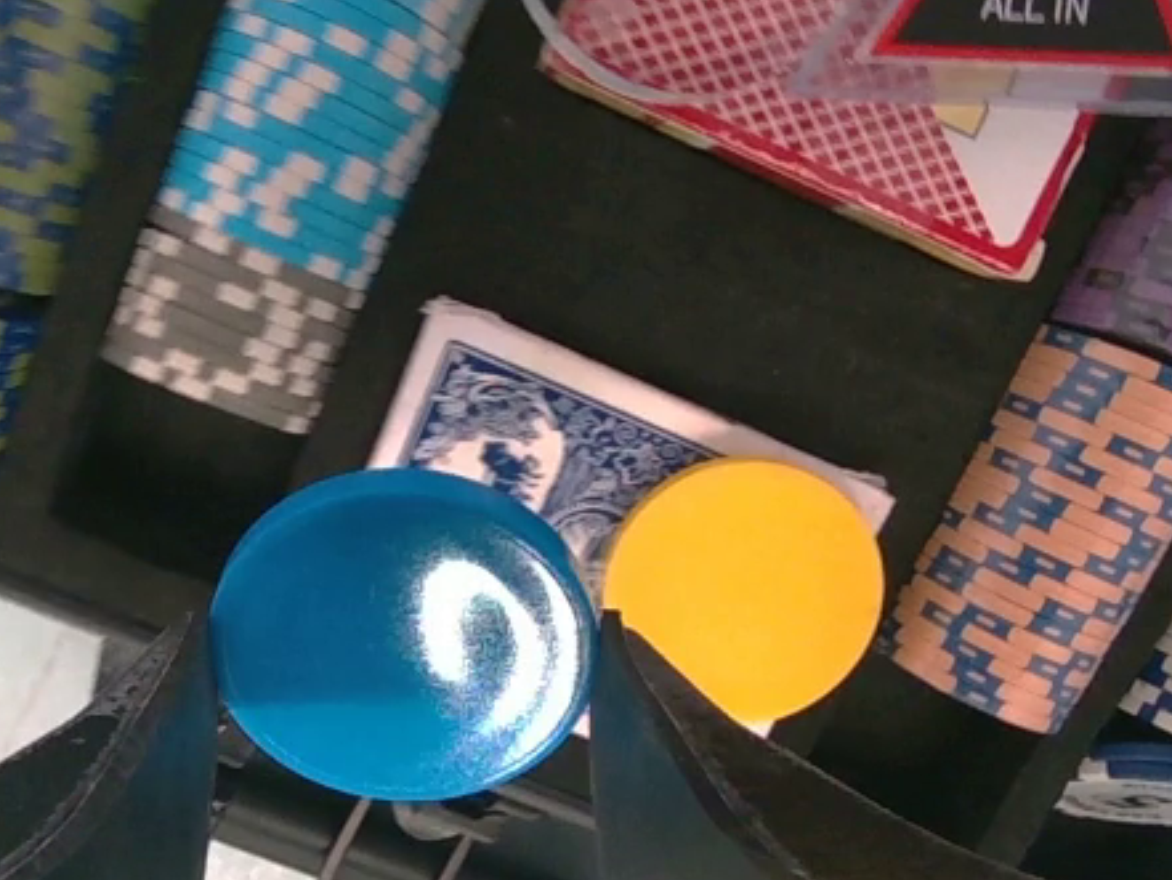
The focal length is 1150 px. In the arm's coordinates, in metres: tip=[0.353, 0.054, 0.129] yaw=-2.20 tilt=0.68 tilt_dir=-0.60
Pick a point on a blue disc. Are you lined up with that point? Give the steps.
Blue disc: at (405, 618)
Spot straight below the gripper: (406, 648)
Offset right in the picture ≈ 0.001 m
Offset up in the picture ≈ 0.008 m
Picture right, in the arm's axes = (cos(yaw), sin(yaw)) = (cos(-2.20), sin(-2.20)) = (-0.589, -0.808)
Picture up, in the arm's axes = (-sin(yaw), cos(yaw)) = (0.808, -0.589)
Move = offset right × picture right + offset up × picture up = 0.001 × (-0.589, -0.808) + 0.008 × (0.808, -0.589) = (0.006, -0.006) m
Goal = tip + move = (0.353, 0.054) + (0.006, -0.006) = (0.359, 0.048) m
Distance to move = √(0.006² + (-0.006)²) = 0.008 m
Lined up (within 0.02 m)? 0.008 < 0.02, so yes
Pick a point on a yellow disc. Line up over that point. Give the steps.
Yellow disc: at (742, 570)
Spot straight below the gripper: (406, 648)
Offset right in the picture ≈ 0.059 m
Offset up in the picture ≈ -0.004 m
Picture right, in the arm's axes = (cos(yaw), sin(yaw)) = (cos(-2.20), sin(-2.20)) = (-0.589, -0.808)
Picture up, in the arm's axes = (-sin(yaw), cos(yaw)) = (0.808, -0.589)
Move = offset right × picture right + offset up × picture up = 0.059 × (-0.589, -0.808) + (-0.004) × (0.808, -0.589) = (-0.038, -0.045) m
Goal = tip + move = (0.353, 0.054) + (-0.038, -0.045) = (0.315, 0.009) m
Distance to move = √((-0.038)² + (-0.045)²) = 0.059 m
Lined up to begin with (within 0.02 m)? 0.059 ≥ 0.02, so no
